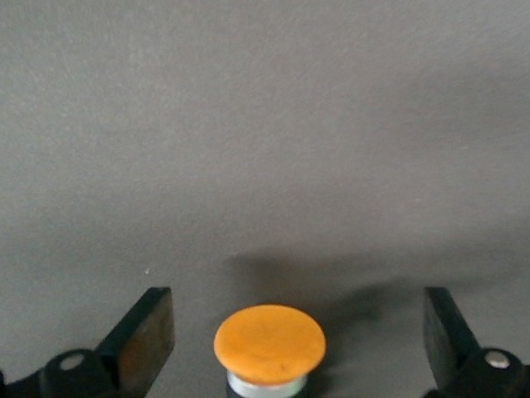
the orange-yellow button seen at [270, 343] grip opening - 1.5 inches
